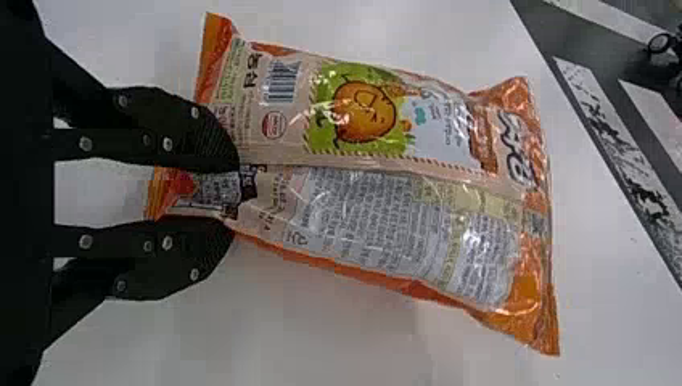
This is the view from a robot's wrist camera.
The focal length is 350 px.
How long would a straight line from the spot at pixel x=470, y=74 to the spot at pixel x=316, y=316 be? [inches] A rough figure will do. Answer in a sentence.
In the real scene, the spot at pixel x=470, y=74 and the spot at pixel x=316, y=316 are separated by 13 inches, point to point.
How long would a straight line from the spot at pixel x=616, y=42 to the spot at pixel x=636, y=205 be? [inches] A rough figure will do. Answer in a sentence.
In the real scene, the spot at pixel x=616, y=42 and the spot at pixel x=636, y=205 are separated by 86 inches, point to point.
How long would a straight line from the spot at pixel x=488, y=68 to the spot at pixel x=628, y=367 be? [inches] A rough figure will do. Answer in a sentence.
In the real scene, the spot at pixel x=488, y=68 and the spot at pixel x=628, y=367 are separated by 13 inches, point to point.
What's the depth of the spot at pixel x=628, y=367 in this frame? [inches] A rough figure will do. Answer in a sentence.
Measured from the camera, the spot at pixel x=628, y=367 is 11 inches away.
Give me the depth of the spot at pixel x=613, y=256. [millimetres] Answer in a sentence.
The range from the camera to the spot at pixel x=613, y=256 is 337 millimetres.
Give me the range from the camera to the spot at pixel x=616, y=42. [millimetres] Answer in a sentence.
In camera coordinates, the spot at pixel x=616, y=42 has a depth of 3215 millimetres.
